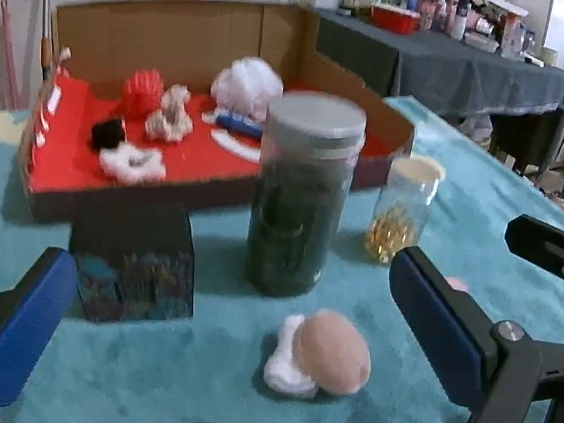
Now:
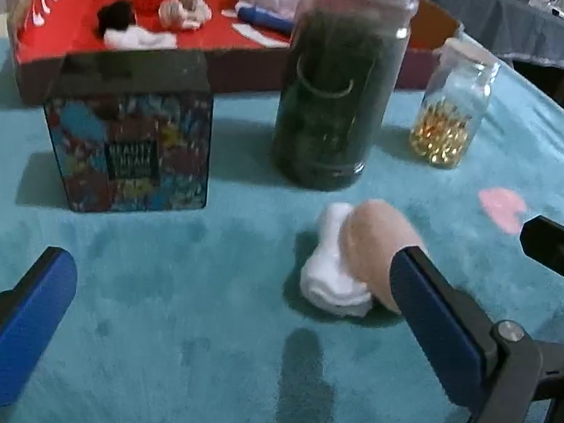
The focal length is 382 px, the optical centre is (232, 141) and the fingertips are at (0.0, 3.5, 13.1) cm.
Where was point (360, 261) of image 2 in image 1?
[306, 361]
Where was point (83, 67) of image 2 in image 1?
[92, 215]
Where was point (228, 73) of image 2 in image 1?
[208, 198]
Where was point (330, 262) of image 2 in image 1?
[285, 361]
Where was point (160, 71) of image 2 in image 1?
[153, 231]
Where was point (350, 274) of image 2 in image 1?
[299, 370]
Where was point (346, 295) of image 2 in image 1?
[296, 385]
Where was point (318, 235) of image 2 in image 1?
[277, 340]
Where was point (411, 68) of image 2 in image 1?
[367, 173]
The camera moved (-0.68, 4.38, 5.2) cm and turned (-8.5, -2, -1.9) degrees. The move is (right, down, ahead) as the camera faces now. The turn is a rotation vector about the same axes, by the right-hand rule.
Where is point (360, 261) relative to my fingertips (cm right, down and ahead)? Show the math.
Same point in image 1: (306, 361)
Lens distortion: large, but it has little effect on this depth
Corrected for the turn = (306, 361) rotated by (8.5, 2, 1.9) degrees = (308, 295)
Disparity in x = 308 - 360 = -52 px
Pixels from centre = 308 - 232 = 76 px
Depth = (focal length * move right - pixels from centre * move ahead) / disparity = (382 * (-0.68) - 76 * 5.2) / (-52) = (-259.76 - 395.2) / (-52) = -654.96 / (-52) = 12.6 cm
Right of the camera ≈ 4.6 cm
Down from the camera ≈ 4.3 cm
From the fingertips = (right, down, depth) - fingertips = (4.6, 4.3, 12.6) - (0.0, 3.5, 13.1) = (4.6, 0.8, -0.5) cm
Between the fingers? maybe
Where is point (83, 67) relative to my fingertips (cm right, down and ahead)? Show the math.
Same point in image 1: (92, 215)
Lens distortion: too large to triangulate
Depth ≈ 15.1 cm
Right of the camera ≈ -6.3 cm
Down from the camera ≈ -3.1 cm
From the fingertips = (right, down, depth) - fingertips = (-6.3, -3.1, 15.1) - (0.0, 3.5, 13.1) = (-6.3, -6.6, 2.0) cm
Between the fingers? no
